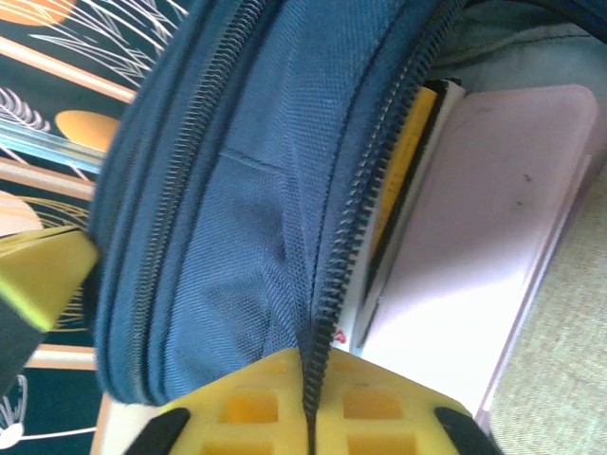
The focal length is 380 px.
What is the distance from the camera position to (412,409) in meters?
0.062

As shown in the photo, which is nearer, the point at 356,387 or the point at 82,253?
the point at 356,387

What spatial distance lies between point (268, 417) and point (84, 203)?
881 mm

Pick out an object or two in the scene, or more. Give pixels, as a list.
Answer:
- flat pale-pink book [474, 209]

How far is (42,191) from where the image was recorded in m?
0.771

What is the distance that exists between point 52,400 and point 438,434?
854 millimetres

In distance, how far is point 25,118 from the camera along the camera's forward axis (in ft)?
2.413

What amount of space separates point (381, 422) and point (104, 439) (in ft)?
2.805

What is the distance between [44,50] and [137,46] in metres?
0.153

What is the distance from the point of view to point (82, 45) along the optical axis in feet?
1.811

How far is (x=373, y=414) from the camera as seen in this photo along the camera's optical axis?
0.232 feet

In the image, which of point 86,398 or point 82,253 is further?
point 86,398

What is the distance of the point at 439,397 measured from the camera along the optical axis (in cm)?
6.6

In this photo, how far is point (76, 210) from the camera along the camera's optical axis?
2.614ft

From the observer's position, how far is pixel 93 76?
609mm

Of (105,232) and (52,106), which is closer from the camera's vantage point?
(105,232)

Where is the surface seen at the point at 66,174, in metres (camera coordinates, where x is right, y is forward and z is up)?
(-0.512, 0.804, 0.123)

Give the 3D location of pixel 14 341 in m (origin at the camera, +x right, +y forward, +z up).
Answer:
(-0.109, 0.140, -0.042)
